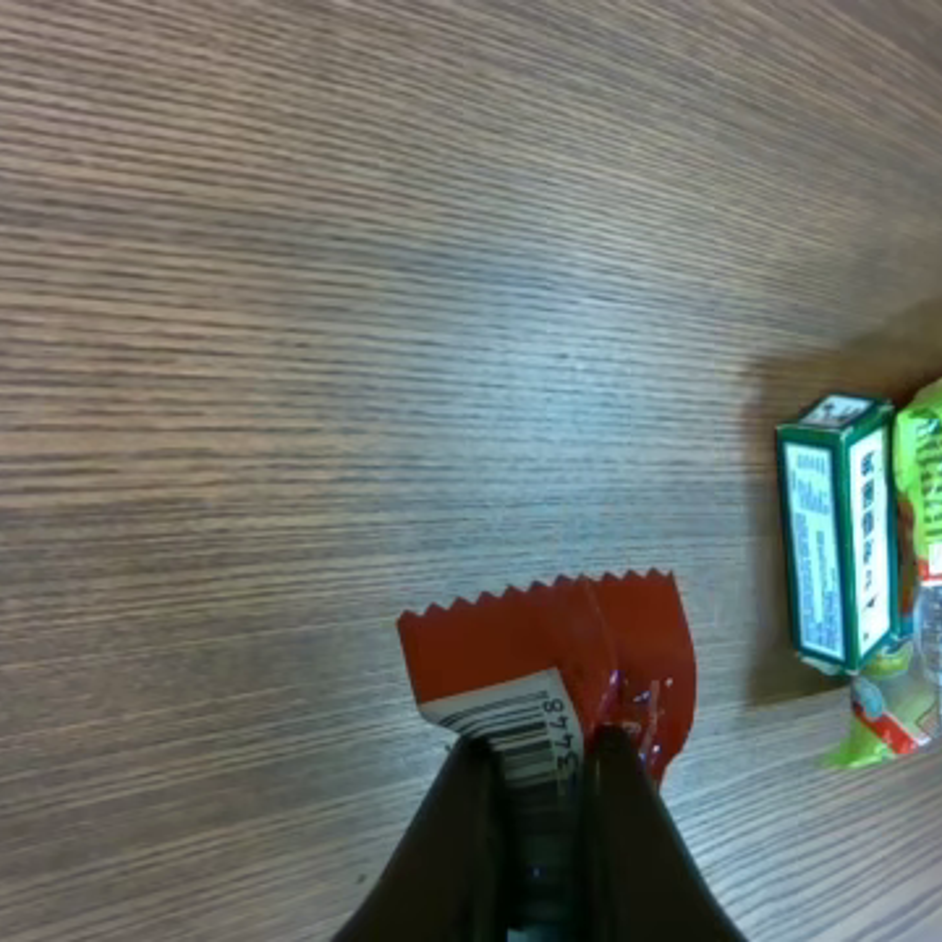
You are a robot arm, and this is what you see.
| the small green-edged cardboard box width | 3.5 cm. |
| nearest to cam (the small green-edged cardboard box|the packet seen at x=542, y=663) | The packet. |
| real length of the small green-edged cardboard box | 10.0 cm. |
